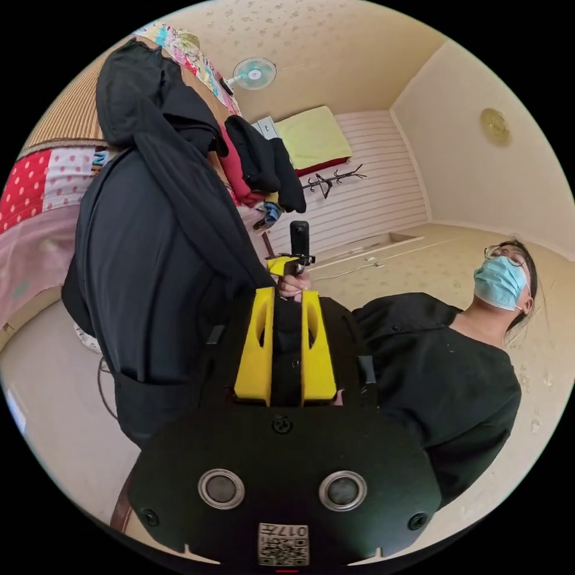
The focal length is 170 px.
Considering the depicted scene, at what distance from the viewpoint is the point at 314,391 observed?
0.206 feet

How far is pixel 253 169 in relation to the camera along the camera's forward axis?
673 millimetres

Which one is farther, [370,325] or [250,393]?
[370,325]

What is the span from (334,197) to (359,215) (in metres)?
0.560

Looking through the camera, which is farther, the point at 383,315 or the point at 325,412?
the point at 383,315

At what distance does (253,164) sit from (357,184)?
2.688 m

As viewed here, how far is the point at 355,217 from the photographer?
2805 millimetres

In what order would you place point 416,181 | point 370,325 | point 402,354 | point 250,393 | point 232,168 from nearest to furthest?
point 250,393 → point 402,354 → point 370,325 → point 232,168 → point 416,181

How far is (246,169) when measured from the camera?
2.192 ft

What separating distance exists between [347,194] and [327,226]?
2.304 ft

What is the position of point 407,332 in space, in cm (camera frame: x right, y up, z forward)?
(22.8, -7.5, 28.1)

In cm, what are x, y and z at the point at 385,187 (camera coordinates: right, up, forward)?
(174.6, 198.7, 247.7)

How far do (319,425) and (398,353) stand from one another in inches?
11.18

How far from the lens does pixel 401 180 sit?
7.759ft

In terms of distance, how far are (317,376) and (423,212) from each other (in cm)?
400.2

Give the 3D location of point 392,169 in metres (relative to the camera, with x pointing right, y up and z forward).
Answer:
(1.892, 2.325, 2.303)

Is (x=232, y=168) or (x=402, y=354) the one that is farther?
(x=232, y=168)

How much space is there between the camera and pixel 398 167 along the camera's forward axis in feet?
7.411

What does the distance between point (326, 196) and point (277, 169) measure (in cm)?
213.1

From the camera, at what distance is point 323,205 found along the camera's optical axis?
2788 millimetres

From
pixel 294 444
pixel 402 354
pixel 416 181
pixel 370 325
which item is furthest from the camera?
pixel 416 181

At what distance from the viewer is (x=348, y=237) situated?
2986 millimetres

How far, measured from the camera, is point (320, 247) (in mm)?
3135
